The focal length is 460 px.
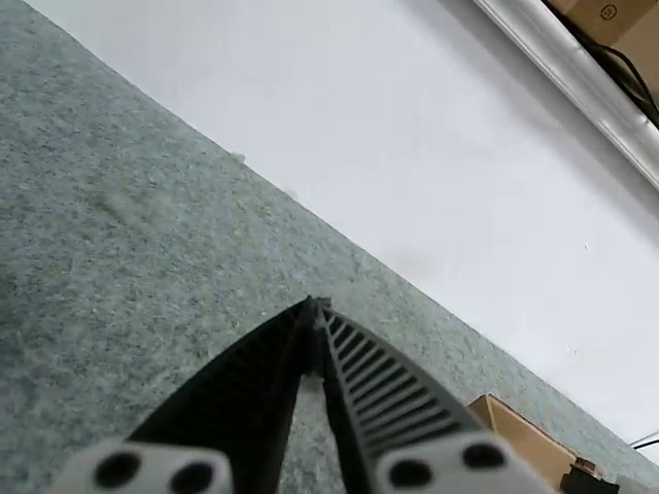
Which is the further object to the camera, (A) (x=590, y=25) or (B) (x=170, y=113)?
(B) (x=170, y=113)

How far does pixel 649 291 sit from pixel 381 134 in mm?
346

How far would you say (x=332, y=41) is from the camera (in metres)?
0.393

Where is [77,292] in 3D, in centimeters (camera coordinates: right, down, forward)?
(-12.7, 2.3, 23.6)

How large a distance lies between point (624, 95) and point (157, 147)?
0.376 metres

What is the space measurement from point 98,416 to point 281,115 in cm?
30.4

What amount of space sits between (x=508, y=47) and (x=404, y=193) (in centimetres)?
15.4

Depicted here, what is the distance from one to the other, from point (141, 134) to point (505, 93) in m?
0.308

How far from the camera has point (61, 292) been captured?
23.0 centimetres

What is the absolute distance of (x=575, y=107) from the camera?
0.409 meters

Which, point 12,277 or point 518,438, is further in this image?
point 518,438

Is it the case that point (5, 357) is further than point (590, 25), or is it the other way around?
point (590, 25)

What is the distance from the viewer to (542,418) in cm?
50.5

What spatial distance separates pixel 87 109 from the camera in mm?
344

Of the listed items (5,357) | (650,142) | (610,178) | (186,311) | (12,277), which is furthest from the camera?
(610,178)

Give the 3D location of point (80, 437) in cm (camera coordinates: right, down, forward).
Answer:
(-10.2, 7.8, 19.1)

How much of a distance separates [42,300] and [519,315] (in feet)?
1.563

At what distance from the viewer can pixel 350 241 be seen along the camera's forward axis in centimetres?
48.9

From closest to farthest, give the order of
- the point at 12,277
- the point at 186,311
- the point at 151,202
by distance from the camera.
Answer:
the point at 12,277, the point at 186,311, the point at 151,202

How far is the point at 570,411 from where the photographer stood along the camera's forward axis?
57.5cm

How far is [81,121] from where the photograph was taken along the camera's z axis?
332 mm

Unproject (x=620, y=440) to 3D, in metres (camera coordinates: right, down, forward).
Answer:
(0.387, 0.258, 0.618)

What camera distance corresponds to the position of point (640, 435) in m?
0.631
